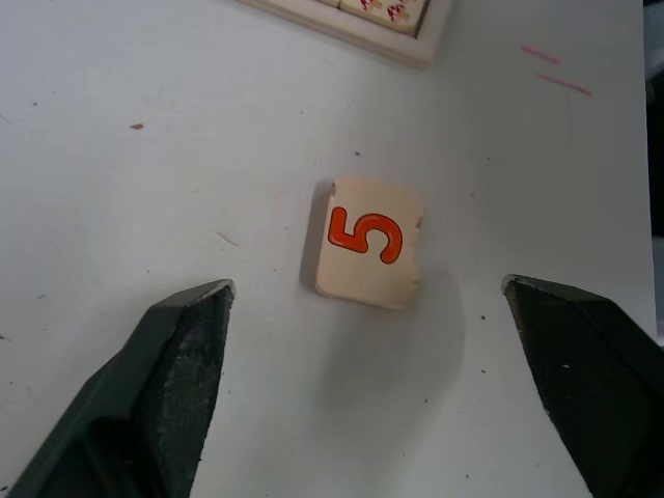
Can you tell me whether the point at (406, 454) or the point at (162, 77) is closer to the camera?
the point at (406, 454)
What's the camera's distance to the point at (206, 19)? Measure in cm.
roughly 13.4 cm
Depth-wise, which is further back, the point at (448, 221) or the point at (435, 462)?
the point at (448, 221)
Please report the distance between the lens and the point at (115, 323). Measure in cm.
roughly 10.1 cm
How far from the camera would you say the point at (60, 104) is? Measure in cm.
roughly 11.8 cm
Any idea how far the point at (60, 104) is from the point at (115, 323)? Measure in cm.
roughly 6.8 cm
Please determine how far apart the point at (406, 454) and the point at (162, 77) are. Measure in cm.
roughly 12.8 cm
